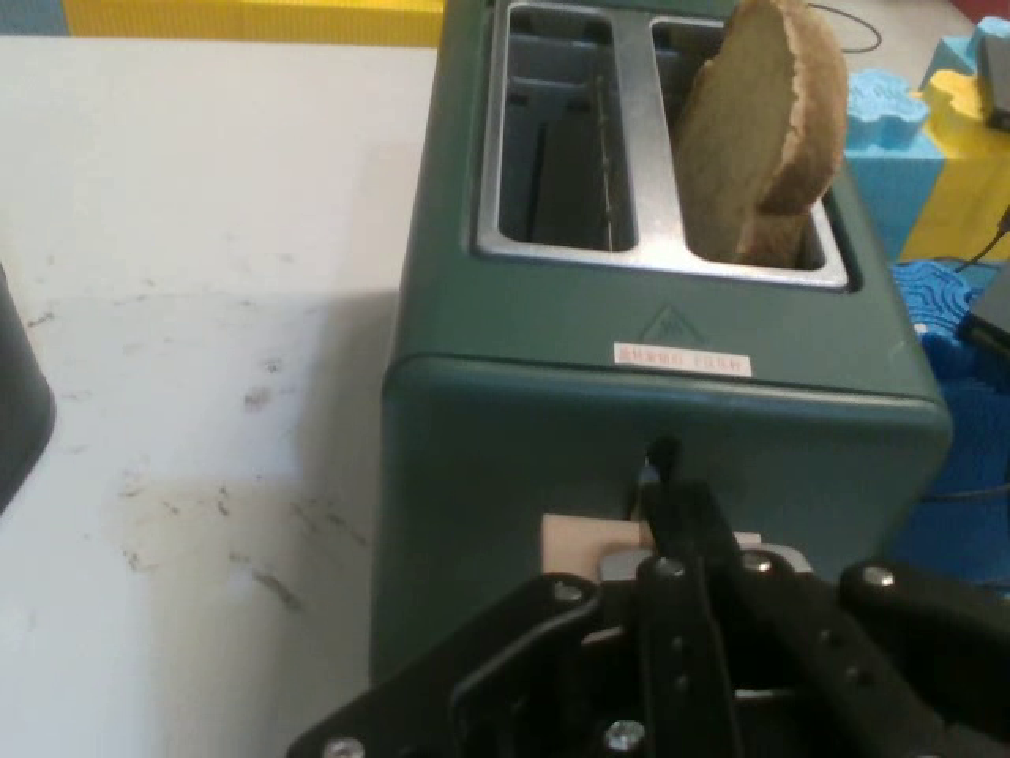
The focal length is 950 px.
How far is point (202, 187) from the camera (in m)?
0.489
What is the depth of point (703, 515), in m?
0.159
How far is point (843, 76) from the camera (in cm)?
22.7
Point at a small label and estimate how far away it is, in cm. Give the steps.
Position in the image: (684, 359)
Opposite edges: (615, 353), (750, 366)
Span in pixels = √((750 - 615)² + (366 - 353)²) = 136 px
Actual span ≈ 2.9 cm
Distance = focal length · actual span / span in pixels = 950 · 2.9 / 136 = 20.3 cm
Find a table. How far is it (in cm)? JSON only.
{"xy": [207, 395], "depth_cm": 39.0}
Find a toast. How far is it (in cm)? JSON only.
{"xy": [767, 133], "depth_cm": 24.7}
